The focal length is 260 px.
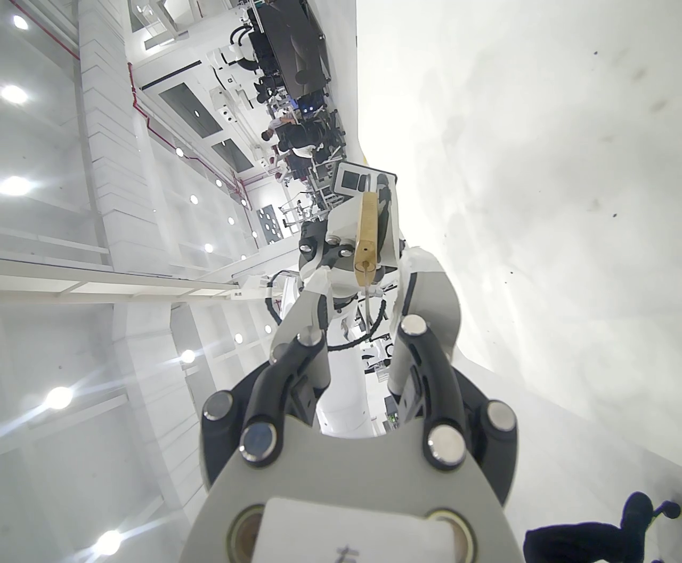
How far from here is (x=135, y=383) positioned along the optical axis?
256.6cm

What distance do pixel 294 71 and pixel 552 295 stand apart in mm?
4453

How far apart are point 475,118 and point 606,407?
0.936 ft

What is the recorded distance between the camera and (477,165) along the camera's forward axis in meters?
0.254

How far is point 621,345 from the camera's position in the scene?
17.4cm

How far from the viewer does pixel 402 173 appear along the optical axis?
1.519ft

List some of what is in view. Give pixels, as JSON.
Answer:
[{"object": "key", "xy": [367, 305]}]

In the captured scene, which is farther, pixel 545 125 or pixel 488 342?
pixel 488 342

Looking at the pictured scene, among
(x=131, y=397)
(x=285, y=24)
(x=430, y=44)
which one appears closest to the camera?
(x=430, y=44)

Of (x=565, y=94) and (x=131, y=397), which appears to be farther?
(x=131, y=397)

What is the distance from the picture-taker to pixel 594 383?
21.9 centimetres

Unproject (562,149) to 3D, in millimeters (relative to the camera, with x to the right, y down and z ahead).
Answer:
(142, -82, 159)

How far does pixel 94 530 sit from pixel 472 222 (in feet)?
11.208

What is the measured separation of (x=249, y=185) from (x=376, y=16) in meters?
7.134

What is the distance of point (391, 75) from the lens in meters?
0.349

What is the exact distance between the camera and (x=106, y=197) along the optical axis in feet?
10.292

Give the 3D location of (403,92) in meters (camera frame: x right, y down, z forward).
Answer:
(0.080, -0.248, 0.338)

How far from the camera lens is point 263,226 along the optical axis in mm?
6635
